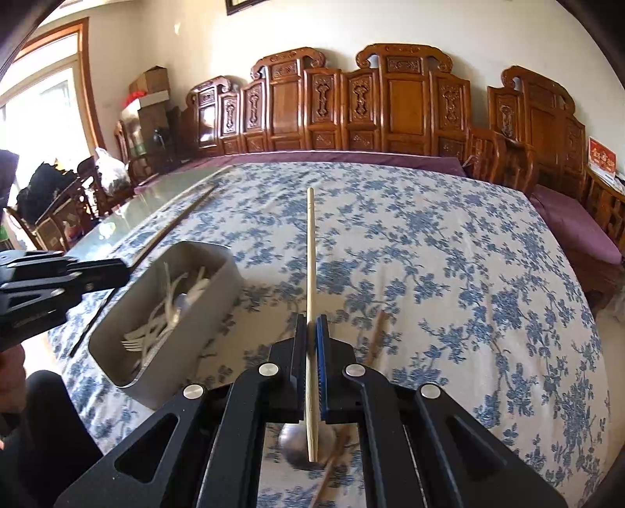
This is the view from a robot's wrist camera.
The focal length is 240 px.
> Range to the point at (445, 294)?
25.3 cm.
> Of the point at (387, 133) and the point at (199, 132), which lies nearer to the camera?
The point at (387, 133).
> I'd like the distance from the camera to the point at (135, 149).
143.3 cm.
